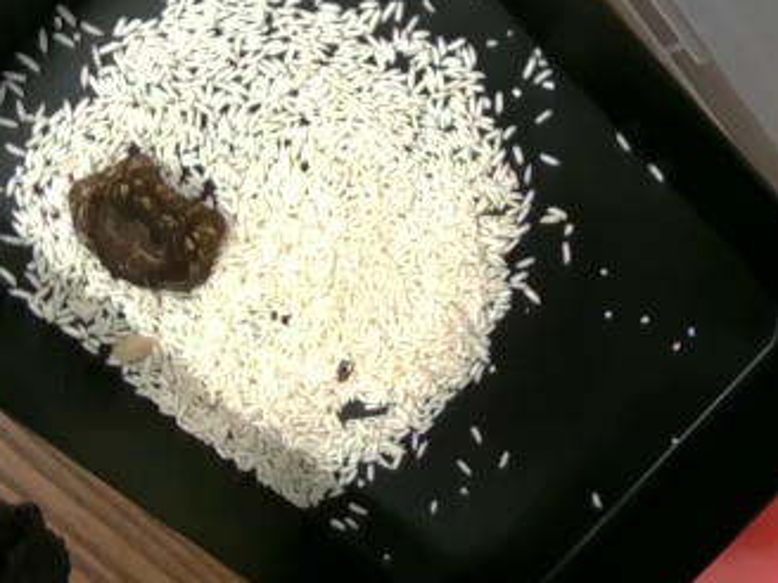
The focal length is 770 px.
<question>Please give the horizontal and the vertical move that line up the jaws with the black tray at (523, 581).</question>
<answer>right: 3.3 centimetres, down: 15.6 centimetres</answer>
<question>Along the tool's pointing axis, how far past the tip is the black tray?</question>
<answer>13.5 centimetres</answer>
